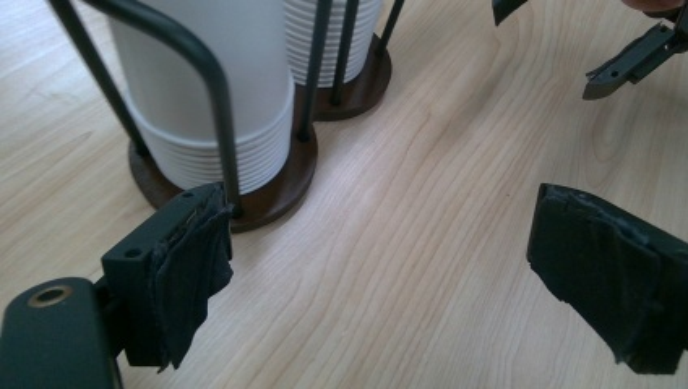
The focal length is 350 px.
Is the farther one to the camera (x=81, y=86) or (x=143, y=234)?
(x=81, y=86)

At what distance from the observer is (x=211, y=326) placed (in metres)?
0.171

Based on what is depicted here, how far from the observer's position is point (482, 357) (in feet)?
0.617

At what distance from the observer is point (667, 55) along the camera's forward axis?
0.178 meters

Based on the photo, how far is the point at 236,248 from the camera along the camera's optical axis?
0.630ft

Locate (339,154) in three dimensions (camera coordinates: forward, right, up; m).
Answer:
(0.234, -0.003, 0.026)

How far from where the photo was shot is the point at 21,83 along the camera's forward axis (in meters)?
0.217

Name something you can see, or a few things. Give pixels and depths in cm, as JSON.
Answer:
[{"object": "holder", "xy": [268, 195], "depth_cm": 19.8}]

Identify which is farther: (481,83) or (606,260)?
(481,83)

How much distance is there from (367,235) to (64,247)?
159mm

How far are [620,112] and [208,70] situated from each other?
1.174ft

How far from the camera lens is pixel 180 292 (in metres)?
0.073

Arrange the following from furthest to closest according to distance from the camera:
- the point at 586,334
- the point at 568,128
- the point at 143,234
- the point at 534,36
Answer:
the point at 534,36, the point at 568,128, the point at 586,334, the point at 143,234

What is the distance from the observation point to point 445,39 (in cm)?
31.5

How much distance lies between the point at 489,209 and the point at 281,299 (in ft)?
0.479

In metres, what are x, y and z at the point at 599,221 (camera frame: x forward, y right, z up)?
(0.070, 0.051, -0.005)

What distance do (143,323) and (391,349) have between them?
0.472 feet

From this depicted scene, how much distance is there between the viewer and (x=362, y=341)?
0.181m
